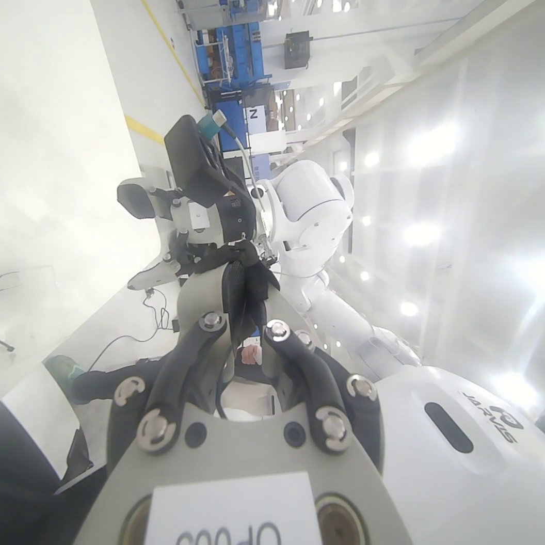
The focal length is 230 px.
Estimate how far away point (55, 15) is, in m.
0.378
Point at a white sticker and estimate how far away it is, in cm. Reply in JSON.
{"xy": [267, 510], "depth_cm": 4.8}
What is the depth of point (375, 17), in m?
4.130
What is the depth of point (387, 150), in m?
4.701
